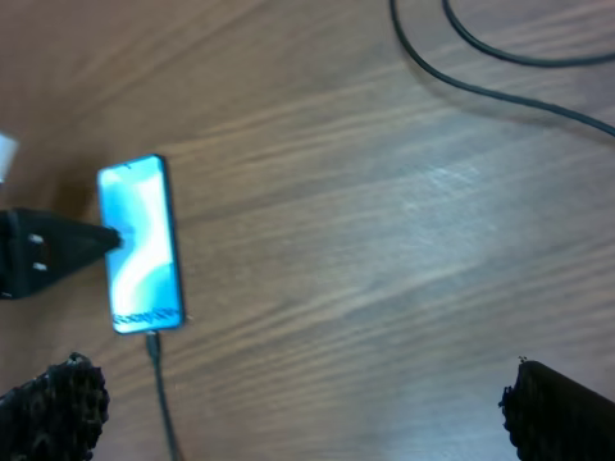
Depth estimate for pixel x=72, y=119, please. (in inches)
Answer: Roughly 16.9 in.
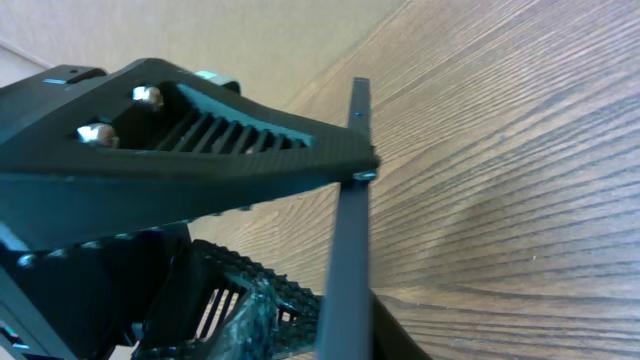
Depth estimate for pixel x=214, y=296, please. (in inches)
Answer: Roughly 5.7 in.
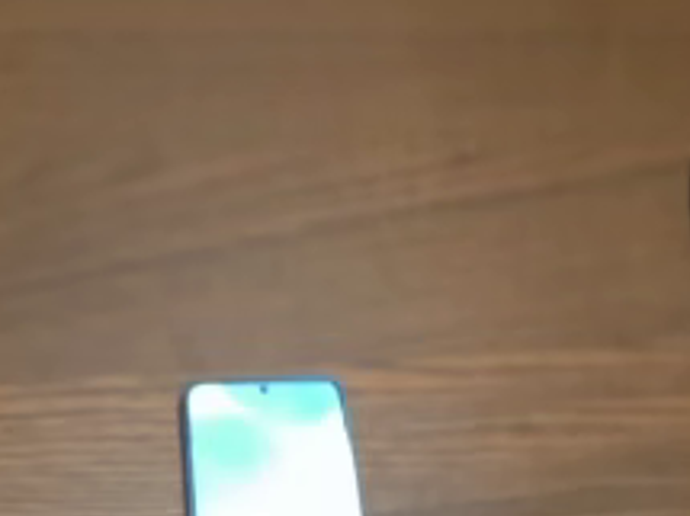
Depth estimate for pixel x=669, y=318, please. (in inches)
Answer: Roughly 22.7 in.
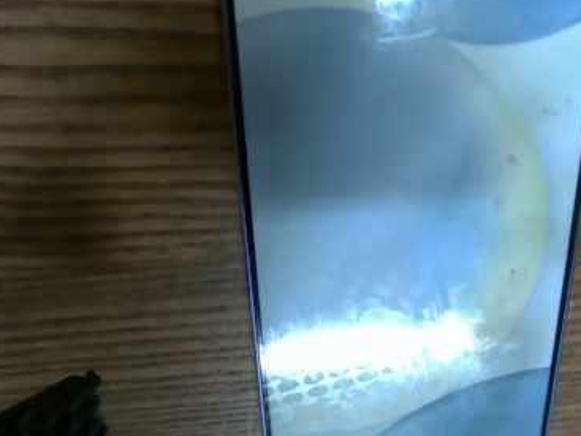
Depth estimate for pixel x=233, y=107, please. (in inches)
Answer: Roughly 4.4 in.
